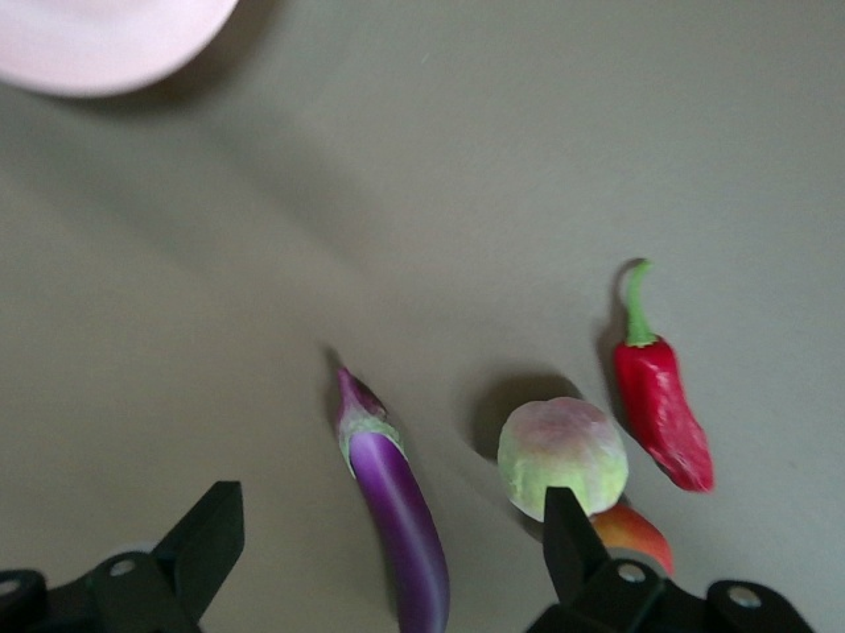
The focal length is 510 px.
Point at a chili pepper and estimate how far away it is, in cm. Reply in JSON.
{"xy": [664, 427], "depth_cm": 32.0}
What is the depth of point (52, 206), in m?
0.29
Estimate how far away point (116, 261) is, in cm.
30.6
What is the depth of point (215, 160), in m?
0.29
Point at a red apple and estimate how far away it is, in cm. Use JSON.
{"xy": [621, 526], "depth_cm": 33.6}
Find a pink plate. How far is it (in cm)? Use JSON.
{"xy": [62, 46], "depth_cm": 25.0}
